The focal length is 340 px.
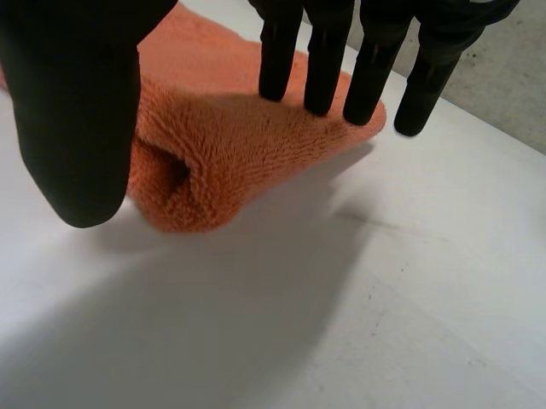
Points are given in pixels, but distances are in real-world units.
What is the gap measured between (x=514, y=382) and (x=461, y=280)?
0.170ft

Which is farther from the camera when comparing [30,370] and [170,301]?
[170,301]

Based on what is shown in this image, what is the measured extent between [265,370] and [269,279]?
3.5cm

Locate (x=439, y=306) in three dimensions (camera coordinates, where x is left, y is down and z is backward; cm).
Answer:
(-8.0, 4.9, -15.7)

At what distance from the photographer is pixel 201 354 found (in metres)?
0.104

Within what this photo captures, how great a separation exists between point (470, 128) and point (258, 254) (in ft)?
1.507

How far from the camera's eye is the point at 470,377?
0.132m

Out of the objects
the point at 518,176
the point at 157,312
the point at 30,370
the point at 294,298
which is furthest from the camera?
the point at 518,176

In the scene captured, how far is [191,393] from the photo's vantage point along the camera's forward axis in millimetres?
95

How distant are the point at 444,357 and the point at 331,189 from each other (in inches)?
4.05

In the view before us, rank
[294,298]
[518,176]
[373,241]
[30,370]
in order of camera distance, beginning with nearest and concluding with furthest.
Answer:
[30,370] → [294,298] → [373,241] → [518,176]

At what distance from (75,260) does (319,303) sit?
9.0 centimetres

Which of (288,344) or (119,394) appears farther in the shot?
(288,344)

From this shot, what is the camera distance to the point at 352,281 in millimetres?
149

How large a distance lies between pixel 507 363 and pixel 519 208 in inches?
7.81

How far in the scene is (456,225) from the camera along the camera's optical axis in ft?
0.737

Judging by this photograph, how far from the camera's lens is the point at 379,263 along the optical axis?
165 mm

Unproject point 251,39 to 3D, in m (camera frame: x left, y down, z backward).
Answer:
(0.023, -0.195, -0.402)

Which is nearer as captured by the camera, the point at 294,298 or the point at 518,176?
the point at 294,298

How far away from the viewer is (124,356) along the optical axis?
0.097 meters

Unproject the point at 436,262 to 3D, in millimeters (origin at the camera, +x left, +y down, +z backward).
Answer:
(-91, 34, -183)

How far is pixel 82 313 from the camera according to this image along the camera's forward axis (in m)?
0.101

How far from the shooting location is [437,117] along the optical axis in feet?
1.457
